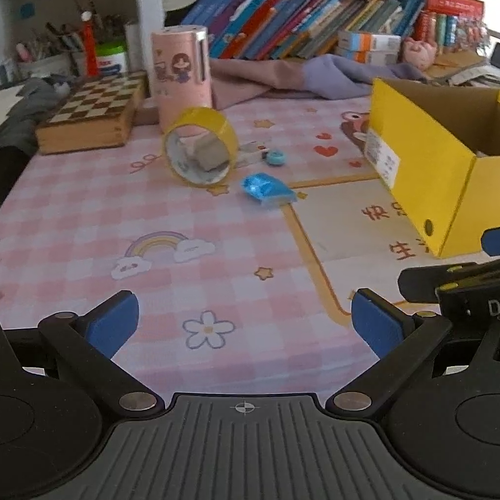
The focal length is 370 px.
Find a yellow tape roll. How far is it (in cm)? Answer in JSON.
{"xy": [178, 154], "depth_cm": 43.9}
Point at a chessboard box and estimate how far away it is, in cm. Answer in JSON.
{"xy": [96, 116], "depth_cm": 52.0}
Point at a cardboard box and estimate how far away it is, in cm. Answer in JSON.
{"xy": [469, 161], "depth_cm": 27.3}
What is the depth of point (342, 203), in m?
0.416
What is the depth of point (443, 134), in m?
0.310
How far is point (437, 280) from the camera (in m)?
0.164
